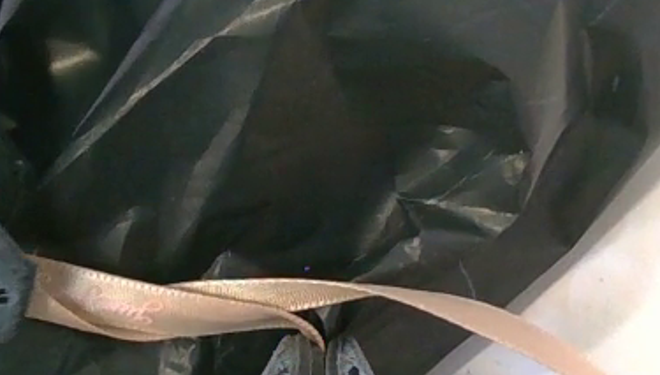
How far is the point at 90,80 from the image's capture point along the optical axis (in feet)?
0.523

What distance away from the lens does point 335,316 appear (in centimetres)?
13.8

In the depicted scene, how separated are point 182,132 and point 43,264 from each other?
0.108ft

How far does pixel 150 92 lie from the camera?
13.6 centimetres

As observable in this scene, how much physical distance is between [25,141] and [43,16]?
0.026m

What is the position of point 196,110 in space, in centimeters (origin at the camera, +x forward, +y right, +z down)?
(13.6, -2.3, -1.3)

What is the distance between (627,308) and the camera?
15.9 cm

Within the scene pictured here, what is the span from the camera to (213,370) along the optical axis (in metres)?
0.152

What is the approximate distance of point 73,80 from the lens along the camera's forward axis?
0.161m

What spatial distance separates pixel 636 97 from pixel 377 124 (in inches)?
1.88

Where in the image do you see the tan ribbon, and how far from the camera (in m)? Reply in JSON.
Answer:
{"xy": [180, 303], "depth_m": 0.129}

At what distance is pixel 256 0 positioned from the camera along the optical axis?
131 millimetres

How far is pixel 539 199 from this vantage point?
0.469 ft

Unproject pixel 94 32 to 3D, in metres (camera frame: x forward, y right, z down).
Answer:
(0.160, -0.048, -0.032)

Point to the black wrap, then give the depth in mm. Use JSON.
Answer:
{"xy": [337, 87], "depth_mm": 134}
